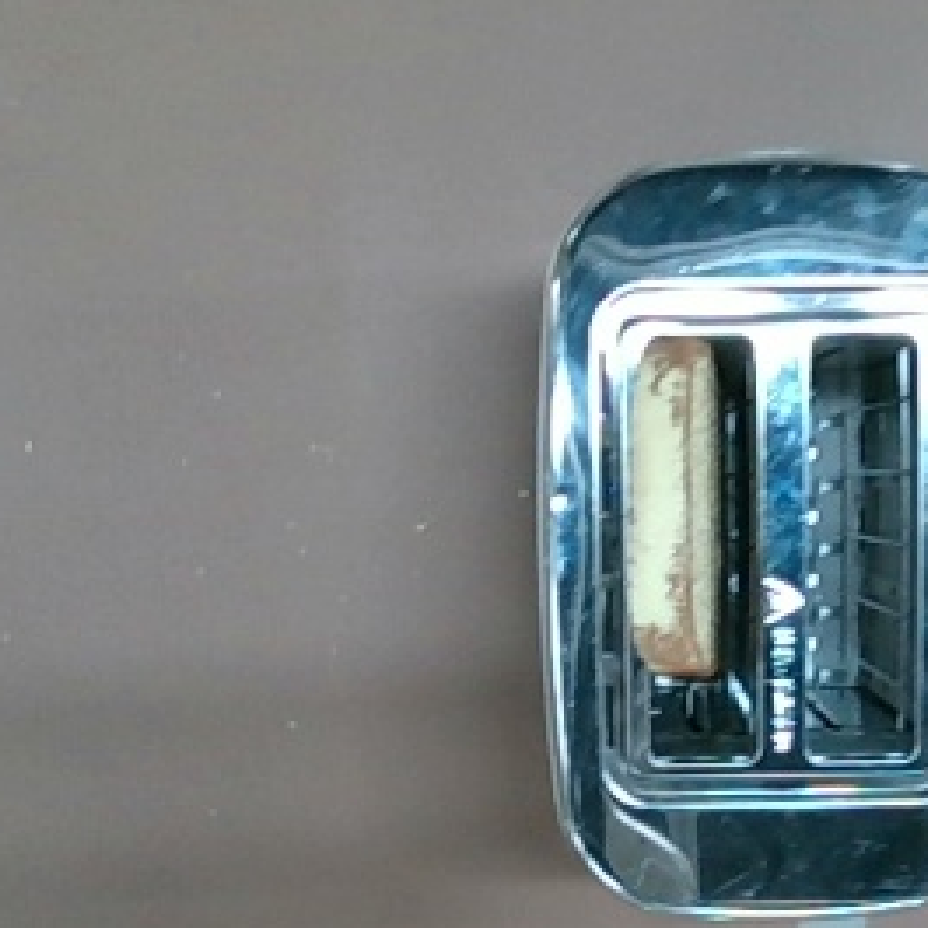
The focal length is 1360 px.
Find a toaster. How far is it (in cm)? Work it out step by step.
Pixel: (775, 376)
Edge pixels: (779, 159), (779, 915)
Span in the image = 915 - 159 = 756 px
Physical span ~ 24.4 cm
Distance = focal length * physical span / span in the image = 1360 * 24.4 / 756 = 43.9 cm
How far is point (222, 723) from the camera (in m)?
0.63
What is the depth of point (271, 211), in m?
0.60
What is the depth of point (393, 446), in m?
0.61
